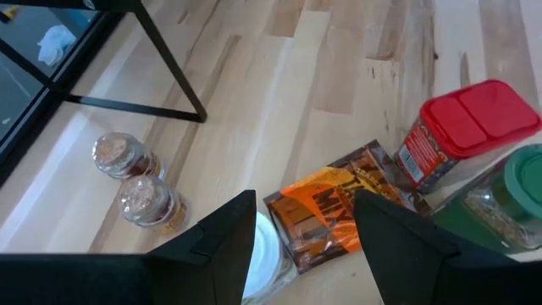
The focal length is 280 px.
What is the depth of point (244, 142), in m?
0.290
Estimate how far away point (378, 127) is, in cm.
27.8
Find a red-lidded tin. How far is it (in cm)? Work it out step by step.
Location: (480, 118)
Edges: (444, 96), (477, 155)
Apparent span = √((477 - 444)² + (155 - 96)²) = 68 px
True span ≈ 4.6 cm
Depth = focal length · true span / apparent span = 280 · 4.6 / 68 = 18.9 cm
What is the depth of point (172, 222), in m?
0.237
